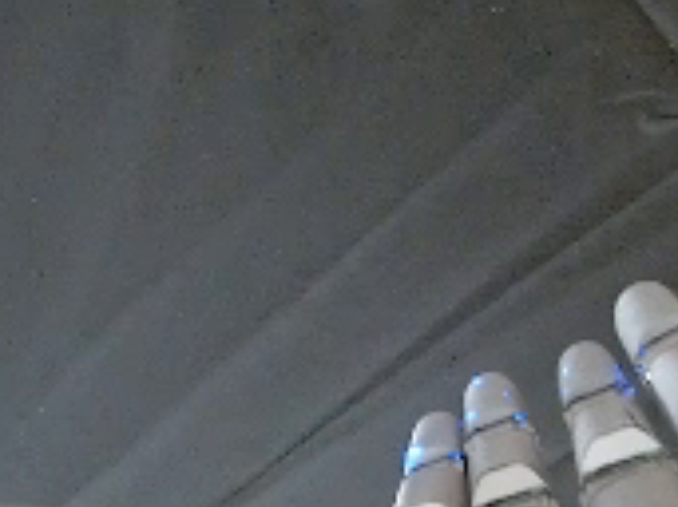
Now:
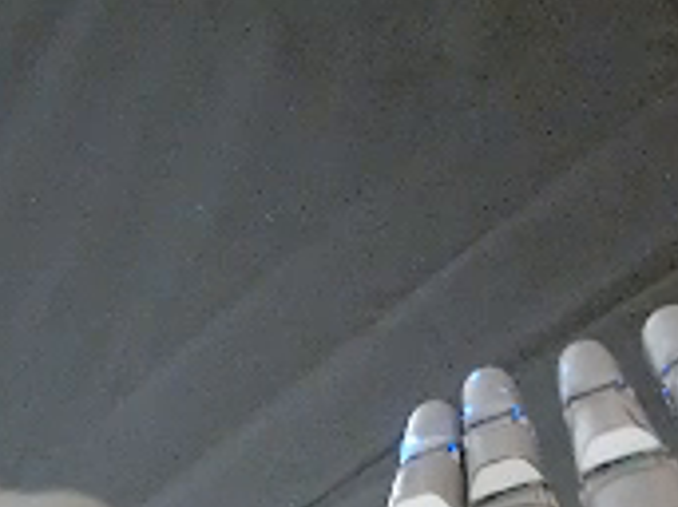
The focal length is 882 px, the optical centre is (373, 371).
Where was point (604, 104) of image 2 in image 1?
[522, 56]
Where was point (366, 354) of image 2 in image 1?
[296, 327]
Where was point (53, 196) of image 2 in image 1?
out of view
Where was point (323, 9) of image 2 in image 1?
out of view
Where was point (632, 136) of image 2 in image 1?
[552, 88]
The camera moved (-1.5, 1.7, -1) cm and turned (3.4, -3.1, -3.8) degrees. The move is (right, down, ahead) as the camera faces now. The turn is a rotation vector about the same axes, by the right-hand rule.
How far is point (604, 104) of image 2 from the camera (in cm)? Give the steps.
In image 1: (522, 56)
Lens distortion: small, but non-square pixels can throw off triangulation
Depth ≈ 60.6 cm
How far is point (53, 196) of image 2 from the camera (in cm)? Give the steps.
In image 1: out of view, so can't triangulate
Depth ≈ 81.9 cm
